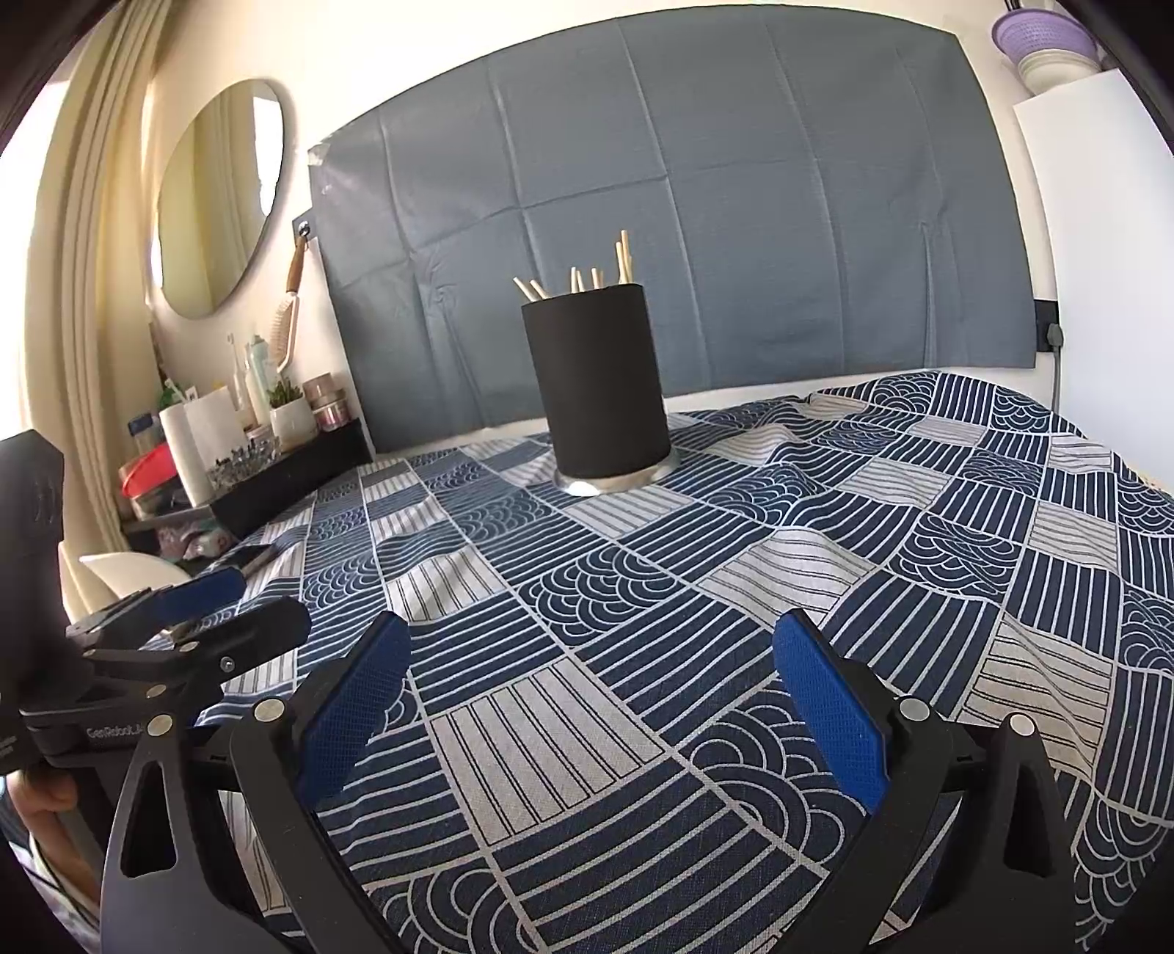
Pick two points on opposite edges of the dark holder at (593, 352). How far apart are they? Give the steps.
Actual size ~ 10.0 cm
Opposite edges: (543, 402), (659, 380)
Size in the image = sqrt((659 - 543)**2 + (402 - 380)**2) = 118 px
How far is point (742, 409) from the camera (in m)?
0.516
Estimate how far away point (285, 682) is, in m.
0.206
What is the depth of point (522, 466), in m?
0.493
